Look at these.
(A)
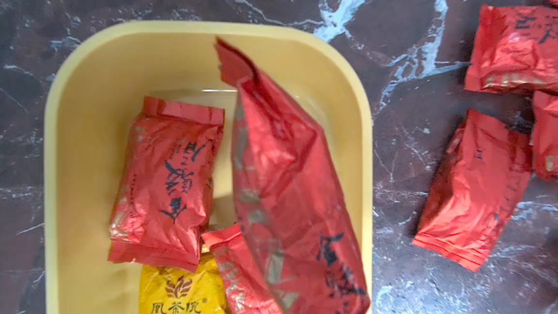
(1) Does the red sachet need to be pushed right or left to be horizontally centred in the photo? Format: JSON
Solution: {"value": "left"}
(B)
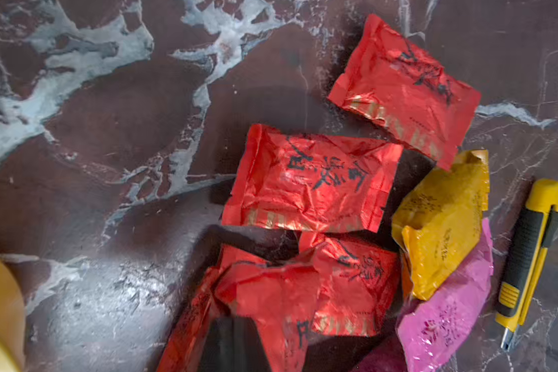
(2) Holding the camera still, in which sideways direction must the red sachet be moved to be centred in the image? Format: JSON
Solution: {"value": "left"}
